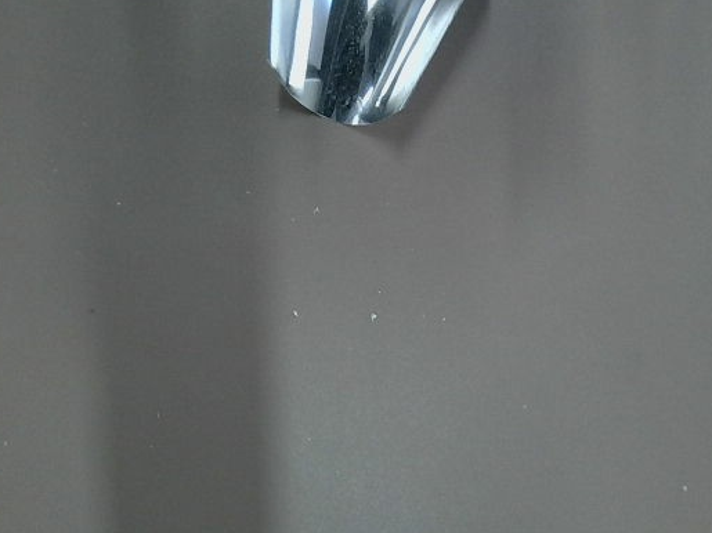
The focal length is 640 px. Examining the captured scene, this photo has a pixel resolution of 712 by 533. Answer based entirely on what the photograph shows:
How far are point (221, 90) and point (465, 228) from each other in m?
0.143

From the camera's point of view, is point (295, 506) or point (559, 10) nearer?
point (559, 10)

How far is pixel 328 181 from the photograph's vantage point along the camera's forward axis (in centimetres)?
33.1

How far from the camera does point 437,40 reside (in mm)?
302

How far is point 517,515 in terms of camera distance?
34.3cm

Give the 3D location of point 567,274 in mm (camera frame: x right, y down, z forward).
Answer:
(111, 4, 331)

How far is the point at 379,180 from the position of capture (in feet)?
1.083

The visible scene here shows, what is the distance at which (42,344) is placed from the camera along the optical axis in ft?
1.122

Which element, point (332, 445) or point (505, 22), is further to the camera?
point (332, 445)

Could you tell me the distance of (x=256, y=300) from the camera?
13.28 inches

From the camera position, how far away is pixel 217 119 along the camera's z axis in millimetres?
330

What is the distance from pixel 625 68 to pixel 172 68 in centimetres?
23.1

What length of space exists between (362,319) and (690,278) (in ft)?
0.570

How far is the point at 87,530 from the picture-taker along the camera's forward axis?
35.0cm

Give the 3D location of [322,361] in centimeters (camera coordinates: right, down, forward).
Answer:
(-1.7, 5.0, 33.9)

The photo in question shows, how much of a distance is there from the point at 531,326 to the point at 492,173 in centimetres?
8.3

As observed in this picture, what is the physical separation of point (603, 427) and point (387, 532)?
129mm

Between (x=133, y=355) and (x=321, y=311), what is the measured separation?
0.102 metres

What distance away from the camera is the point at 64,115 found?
0.332 metres

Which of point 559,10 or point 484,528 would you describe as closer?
point 559,10

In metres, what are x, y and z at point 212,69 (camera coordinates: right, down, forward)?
(-0.073, -0.100, 0.328)
